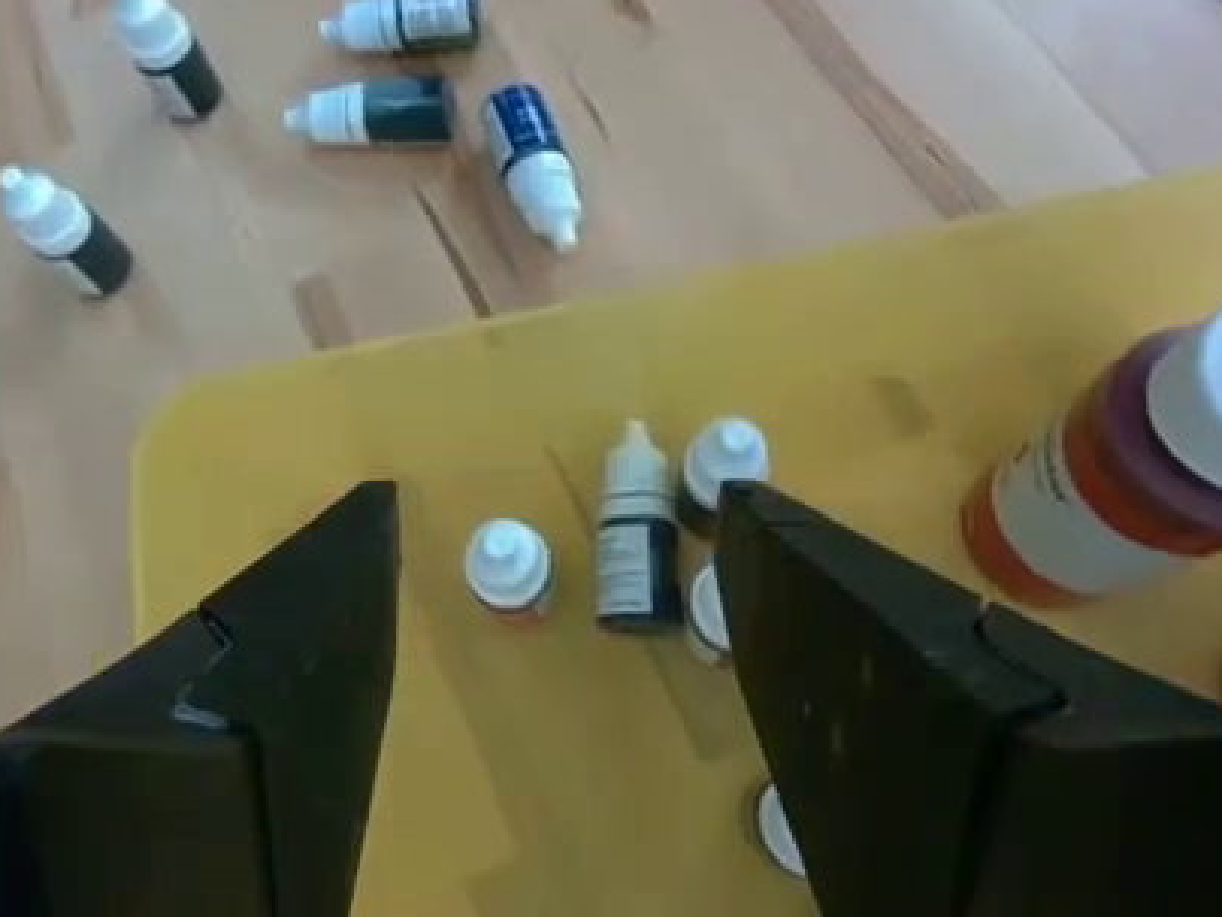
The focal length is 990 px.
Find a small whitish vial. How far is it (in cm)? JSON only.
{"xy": [400, 110], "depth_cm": 27.4}
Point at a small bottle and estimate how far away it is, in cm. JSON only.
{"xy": [62, 231], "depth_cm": 25.4}
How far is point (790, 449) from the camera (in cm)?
24.0
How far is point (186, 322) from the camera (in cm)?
27.4
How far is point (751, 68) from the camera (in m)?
0.285
